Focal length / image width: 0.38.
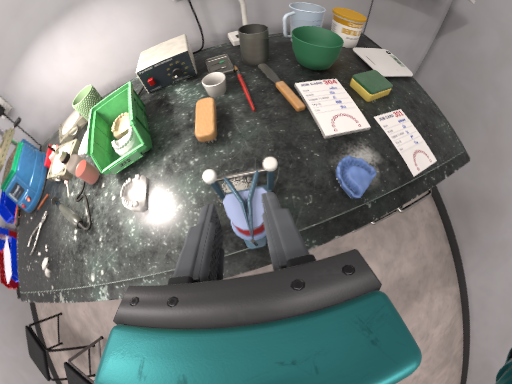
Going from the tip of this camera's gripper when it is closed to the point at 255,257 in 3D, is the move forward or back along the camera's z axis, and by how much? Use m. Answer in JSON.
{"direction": "forward", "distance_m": 0.118}

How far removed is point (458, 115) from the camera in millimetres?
609

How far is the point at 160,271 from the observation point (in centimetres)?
26.4

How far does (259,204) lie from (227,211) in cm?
3.8

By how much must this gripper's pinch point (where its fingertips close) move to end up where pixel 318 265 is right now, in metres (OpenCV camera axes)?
(0.033, 0.008, -0.091)

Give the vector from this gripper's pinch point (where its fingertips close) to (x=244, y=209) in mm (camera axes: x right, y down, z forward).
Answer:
(-1, 2, 64)

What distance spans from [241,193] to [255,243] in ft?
0.199

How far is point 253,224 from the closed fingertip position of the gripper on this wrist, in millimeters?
67

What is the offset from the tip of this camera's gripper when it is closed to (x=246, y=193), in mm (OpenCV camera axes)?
(0, -15, 76)

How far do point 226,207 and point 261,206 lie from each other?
0.041 meters

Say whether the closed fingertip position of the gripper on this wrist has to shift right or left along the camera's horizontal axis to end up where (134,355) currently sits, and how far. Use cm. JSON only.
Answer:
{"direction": "left", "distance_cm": 2.5}

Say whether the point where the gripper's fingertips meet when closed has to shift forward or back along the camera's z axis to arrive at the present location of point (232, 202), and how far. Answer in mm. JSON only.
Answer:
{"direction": "forward", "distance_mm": 74}

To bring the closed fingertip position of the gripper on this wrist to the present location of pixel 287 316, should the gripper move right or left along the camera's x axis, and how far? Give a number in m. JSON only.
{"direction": "right", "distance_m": 0.020}

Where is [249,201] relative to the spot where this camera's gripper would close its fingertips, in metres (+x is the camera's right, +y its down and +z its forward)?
(0.004, -0.006, 0.067)

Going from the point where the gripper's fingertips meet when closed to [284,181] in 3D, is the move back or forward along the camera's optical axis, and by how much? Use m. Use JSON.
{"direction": "forward", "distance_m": 0.149}

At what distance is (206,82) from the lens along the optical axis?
36.2cm

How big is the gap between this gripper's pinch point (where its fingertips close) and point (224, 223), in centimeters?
14.0

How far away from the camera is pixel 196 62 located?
435 mm

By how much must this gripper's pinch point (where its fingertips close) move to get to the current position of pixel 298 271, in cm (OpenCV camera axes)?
(2.6, 1.0, -9.1)

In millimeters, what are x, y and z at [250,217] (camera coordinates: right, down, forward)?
(-6, 28, 213)
